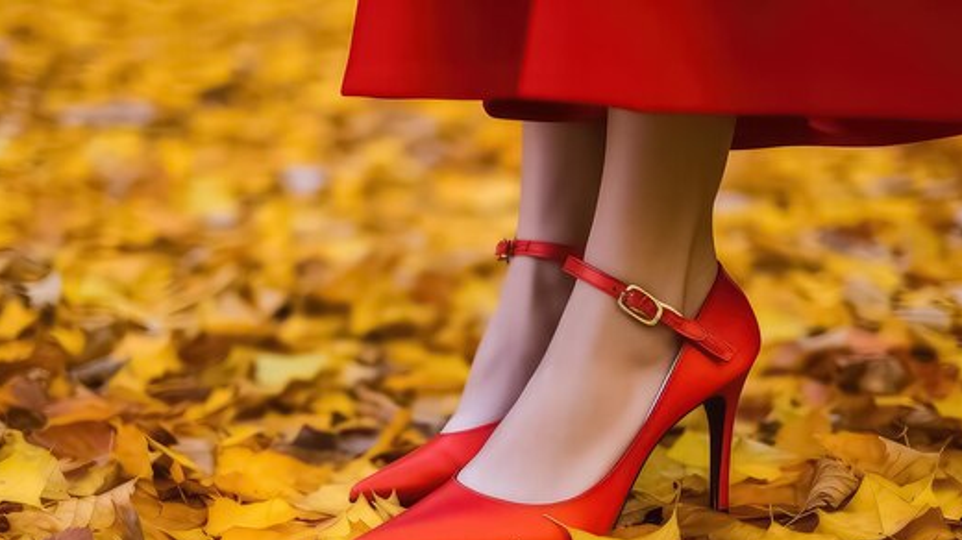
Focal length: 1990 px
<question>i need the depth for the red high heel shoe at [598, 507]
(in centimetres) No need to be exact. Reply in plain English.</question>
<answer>Looks like 99 centimetres.</answer>
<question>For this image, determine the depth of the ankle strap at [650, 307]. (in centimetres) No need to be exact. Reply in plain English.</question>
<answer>About 99 centimetres.</answer>
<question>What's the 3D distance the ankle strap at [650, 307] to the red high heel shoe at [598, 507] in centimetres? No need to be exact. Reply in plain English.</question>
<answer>Roughly 10 centimetres in a straight line.</answer>
